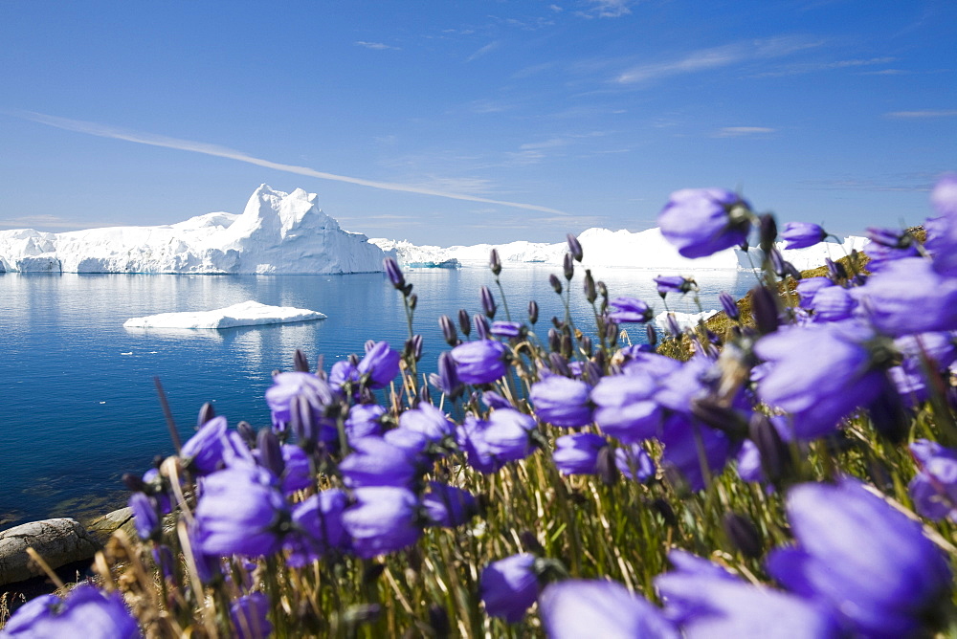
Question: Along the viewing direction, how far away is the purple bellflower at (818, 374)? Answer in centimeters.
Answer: 14 cm

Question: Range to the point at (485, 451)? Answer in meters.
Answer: 0.16 m

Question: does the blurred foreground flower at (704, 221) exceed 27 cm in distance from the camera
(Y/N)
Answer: N

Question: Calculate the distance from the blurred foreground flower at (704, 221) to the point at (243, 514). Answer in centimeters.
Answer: 10 cm

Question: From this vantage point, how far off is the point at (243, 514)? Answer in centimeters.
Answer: 15 cm

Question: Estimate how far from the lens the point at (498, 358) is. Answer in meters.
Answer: 0.17 m

